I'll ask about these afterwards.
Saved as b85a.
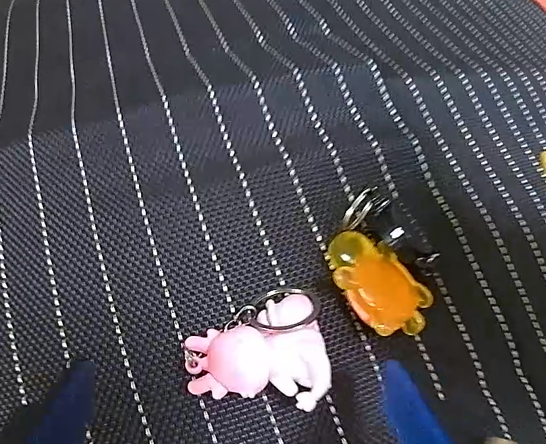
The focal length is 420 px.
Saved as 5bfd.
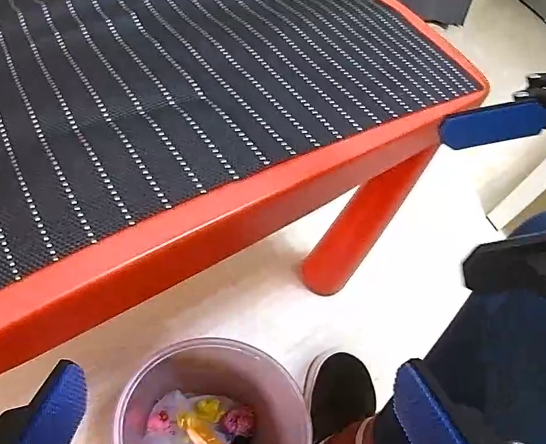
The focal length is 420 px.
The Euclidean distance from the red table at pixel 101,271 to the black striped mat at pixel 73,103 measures 12 centimetres.
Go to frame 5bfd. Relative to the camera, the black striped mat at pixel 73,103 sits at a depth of 22 centimetres.
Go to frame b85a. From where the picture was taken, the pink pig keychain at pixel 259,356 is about 12 centimetres away.
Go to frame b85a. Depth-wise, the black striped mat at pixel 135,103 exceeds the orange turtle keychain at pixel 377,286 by 3 centimetres.
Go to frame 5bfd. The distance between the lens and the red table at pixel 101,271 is 17 centimetres.
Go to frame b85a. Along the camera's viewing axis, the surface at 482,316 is 15 centimetres out.
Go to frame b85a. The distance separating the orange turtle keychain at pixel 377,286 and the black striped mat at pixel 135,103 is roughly 13 centimetres.
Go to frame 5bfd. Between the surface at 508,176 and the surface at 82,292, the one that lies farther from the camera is the surface at 508,176.
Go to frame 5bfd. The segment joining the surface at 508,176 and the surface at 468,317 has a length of 97 centimetres.
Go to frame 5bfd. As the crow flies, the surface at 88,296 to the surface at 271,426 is 40 centimetres.
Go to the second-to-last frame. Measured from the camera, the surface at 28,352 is 12 centimetres away.
